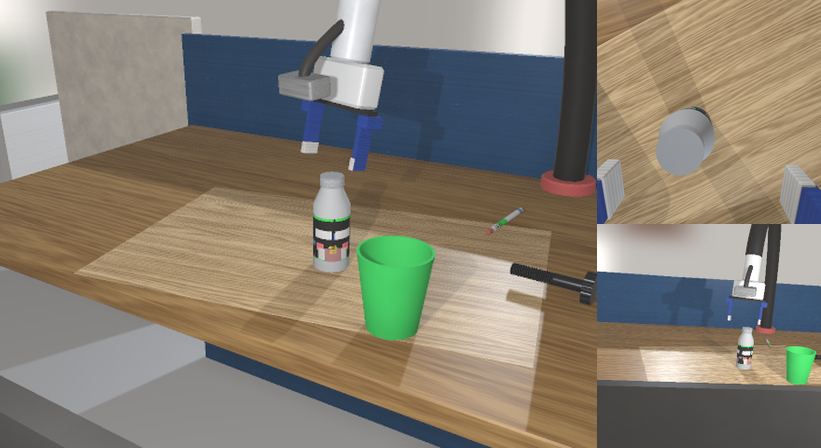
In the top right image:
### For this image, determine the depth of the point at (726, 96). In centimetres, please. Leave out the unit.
22.5

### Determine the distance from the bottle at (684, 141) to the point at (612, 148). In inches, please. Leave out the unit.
6.9

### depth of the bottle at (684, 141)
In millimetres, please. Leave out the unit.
102

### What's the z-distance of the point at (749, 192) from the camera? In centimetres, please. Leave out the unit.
23.6

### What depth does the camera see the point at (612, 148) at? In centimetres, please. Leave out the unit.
22.6

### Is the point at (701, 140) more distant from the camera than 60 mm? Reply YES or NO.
YES

